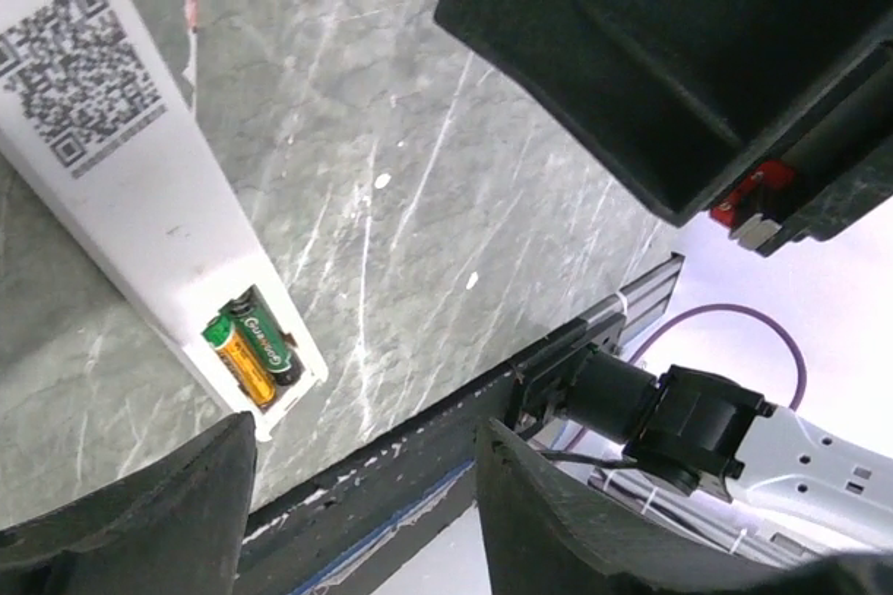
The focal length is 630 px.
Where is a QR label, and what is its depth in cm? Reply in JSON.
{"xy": [65, 62], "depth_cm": 11.7}
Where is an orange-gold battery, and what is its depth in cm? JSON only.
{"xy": [233, 350], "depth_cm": 18.6}
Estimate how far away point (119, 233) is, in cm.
14.0
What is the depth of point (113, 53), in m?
0.122
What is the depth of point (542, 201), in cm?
35.8
